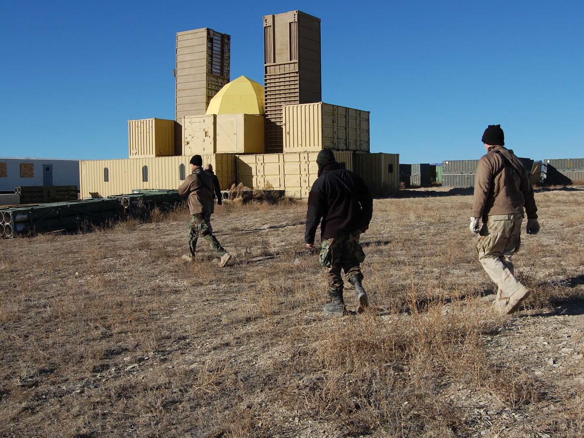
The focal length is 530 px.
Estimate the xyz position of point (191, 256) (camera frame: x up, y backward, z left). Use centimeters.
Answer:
(-62, -882, 169)

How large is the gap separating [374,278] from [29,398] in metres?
4.38

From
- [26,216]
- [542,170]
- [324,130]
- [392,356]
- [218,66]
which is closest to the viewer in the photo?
[392,356]

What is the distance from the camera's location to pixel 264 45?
2353 centimetres

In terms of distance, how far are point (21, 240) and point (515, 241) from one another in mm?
10937

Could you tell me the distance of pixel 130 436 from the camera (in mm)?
3151

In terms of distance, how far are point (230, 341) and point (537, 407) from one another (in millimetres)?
2602

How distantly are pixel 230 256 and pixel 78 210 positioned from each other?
7484 millimetres

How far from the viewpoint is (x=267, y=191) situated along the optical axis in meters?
21.2

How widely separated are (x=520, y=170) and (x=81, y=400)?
4.22 metres

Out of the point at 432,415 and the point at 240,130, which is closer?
the point at 432,415

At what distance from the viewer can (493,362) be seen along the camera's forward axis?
12.8 ft

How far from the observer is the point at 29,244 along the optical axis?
1168 centimetres

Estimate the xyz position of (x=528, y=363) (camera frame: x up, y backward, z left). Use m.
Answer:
(-1.06, -3.86, -1.72)

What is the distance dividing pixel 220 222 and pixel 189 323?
990cm

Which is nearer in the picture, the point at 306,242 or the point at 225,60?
the point at 306,242

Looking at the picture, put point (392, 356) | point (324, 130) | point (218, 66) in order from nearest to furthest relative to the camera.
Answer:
point (392, 356) < point (324, 130) < point (218, 66)

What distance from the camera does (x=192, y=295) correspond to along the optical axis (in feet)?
21.9

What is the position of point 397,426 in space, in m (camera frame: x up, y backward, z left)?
(-1.19, -3.05, -0.61)

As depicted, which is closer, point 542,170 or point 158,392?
point 158,392

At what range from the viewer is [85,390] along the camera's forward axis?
12.6 feet

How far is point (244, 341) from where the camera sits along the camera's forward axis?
477 centimetres

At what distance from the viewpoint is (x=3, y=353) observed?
463 centimetres
